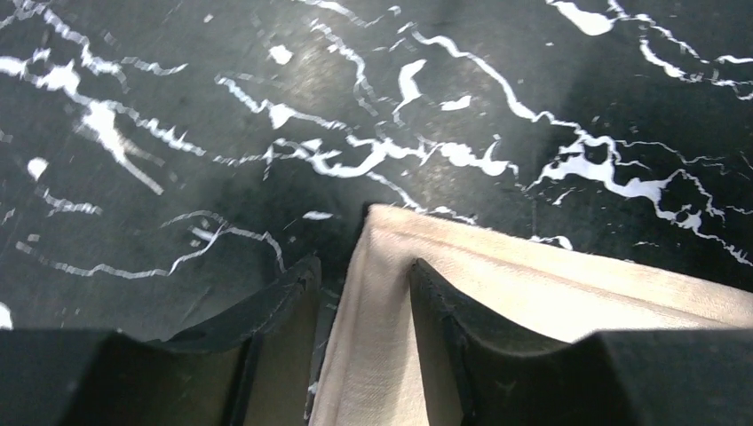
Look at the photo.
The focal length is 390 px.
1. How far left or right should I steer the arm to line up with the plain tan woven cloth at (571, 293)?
My estimate is 3.6 inches right.
